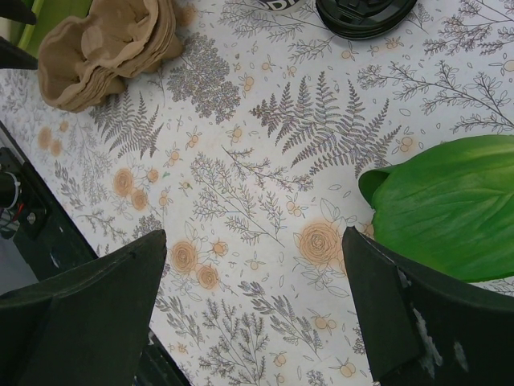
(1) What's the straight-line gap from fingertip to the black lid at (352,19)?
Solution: 10 inches.
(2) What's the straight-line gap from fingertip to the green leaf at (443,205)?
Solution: 5 inches.
